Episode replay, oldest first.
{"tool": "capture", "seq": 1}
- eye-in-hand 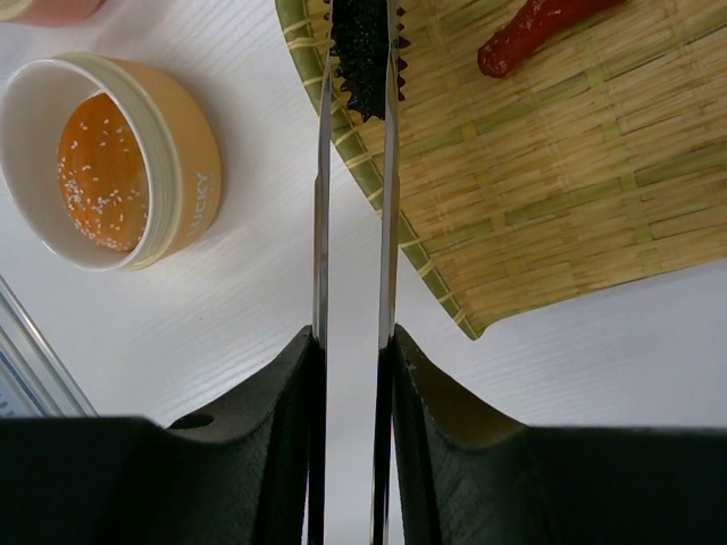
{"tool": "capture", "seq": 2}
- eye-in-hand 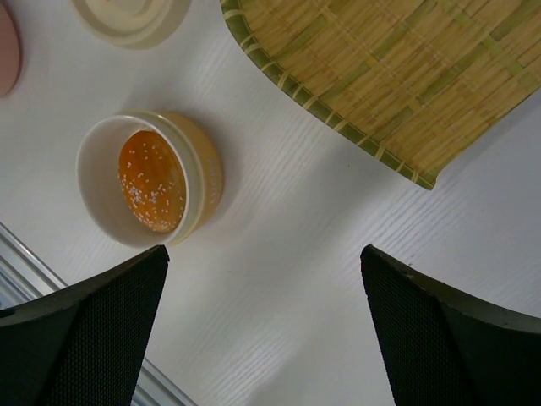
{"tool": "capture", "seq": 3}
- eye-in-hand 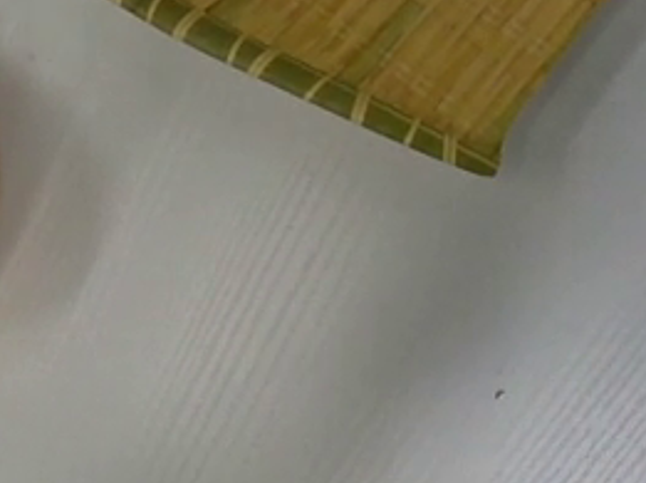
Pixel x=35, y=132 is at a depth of 34.4 cm.
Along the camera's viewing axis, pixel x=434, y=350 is 32.4 cm out.
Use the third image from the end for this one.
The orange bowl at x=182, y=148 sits 22.5 cm from the camera.
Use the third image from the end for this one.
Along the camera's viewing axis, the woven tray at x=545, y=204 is 19.3 cm out.
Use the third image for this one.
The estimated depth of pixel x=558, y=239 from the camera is 31.7 cm.
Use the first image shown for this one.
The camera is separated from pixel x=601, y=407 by 23.2 cm.
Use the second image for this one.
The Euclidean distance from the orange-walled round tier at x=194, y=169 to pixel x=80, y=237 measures 20.5 cm.
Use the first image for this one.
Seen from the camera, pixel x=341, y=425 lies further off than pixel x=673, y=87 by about 13.3 cm.
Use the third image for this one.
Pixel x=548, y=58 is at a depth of 29.1 cm.
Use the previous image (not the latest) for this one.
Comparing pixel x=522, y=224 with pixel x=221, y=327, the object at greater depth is pixel x=221, y=327.
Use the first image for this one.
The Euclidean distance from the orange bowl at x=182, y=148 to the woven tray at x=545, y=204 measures 17.8 cm.
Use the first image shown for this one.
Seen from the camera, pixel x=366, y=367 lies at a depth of 27.5 cm.
